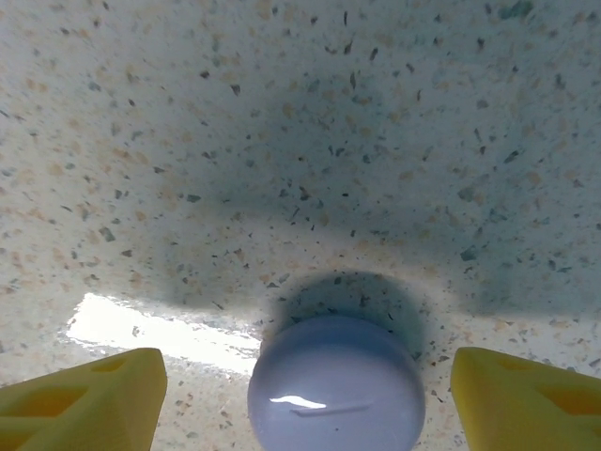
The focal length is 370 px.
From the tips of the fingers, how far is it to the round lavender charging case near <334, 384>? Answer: approximately 0.3 inches
